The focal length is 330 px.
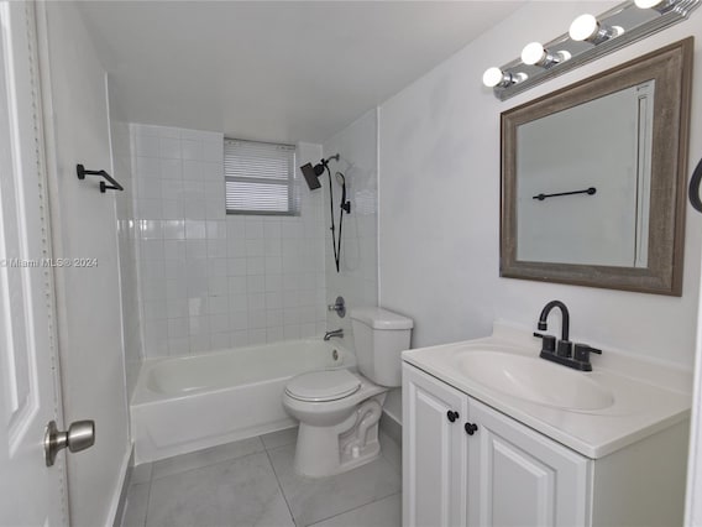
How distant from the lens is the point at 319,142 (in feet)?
10.1

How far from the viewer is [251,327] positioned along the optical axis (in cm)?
294

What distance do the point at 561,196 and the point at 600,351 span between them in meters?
0.55

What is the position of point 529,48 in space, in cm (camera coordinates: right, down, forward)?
(63, -76, 121)

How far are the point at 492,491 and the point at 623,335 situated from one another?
641mm

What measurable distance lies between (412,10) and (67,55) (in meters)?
1.29

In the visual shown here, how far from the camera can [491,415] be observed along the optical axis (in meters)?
0.96

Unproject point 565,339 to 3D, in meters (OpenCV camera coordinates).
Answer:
(0.73, 0.26, 1.18)

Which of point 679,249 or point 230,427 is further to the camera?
point 230,427

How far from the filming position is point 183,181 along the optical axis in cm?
262

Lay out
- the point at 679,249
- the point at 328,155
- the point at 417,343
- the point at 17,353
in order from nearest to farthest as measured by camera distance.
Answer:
the point at 17,353 < the point at 679,249 < the point at 417,343 < the point at 328,155

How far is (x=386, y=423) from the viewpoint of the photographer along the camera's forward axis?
2264 mm

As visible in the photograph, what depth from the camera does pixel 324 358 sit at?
3.04m

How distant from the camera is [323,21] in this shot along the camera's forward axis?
137 centimetres

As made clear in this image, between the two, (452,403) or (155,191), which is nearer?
(452,403)

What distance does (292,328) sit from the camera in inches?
123

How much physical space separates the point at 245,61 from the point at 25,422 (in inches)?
67.7

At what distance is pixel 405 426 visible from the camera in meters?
1.31

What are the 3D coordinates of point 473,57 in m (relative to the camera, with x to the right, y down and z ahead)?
(0.56, -0.94, 1.56)

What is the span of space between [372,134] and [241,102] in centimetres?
89

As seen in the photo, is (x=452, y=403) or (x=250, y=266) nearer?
(x=452, y=403)

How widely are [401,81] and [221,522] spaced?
245 centimetres

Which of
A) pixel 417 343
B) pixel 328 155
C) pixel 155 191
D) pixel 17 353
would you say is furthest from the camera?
pixel 328 155
